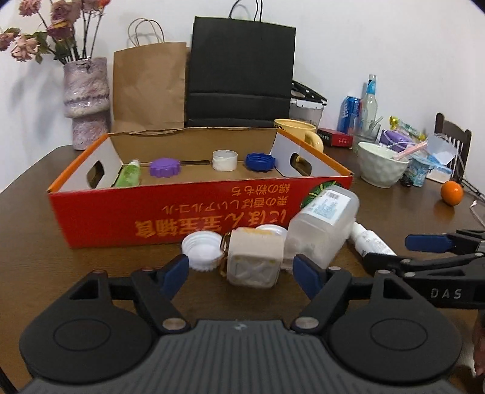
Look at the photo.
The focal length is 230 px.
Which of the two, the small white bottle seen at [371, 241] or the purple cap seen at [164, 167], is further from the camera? the purple cap
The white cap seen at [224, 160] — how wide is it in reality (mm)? 45 mm
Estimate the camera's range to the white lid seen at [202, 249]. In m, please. 0.198 m
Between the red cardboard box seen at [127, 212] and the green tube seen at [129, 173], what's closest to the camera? the red cardboard box
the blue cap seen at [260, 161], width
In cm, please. 5.5 cm
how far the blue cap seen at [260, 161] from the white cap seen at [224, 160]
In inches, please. 2.5 in
